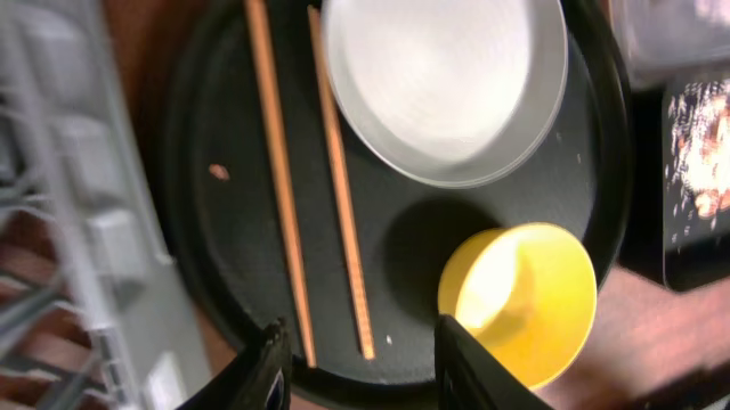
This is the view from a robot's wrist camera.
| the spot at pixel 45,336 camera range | 21 cm |
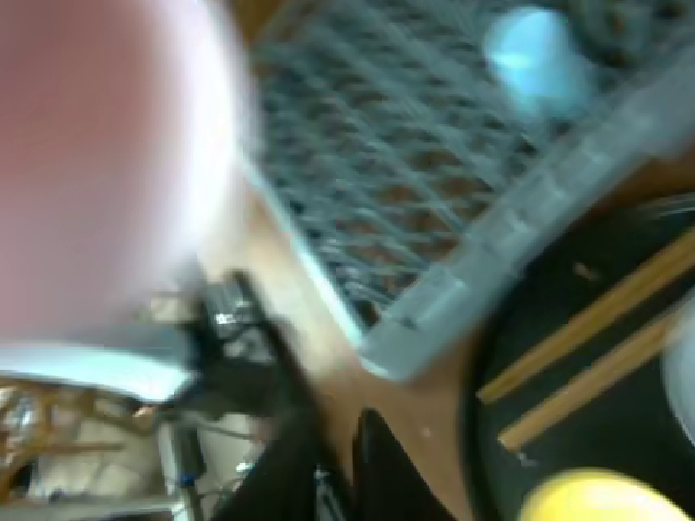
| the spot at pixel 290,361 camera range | 59 cm |
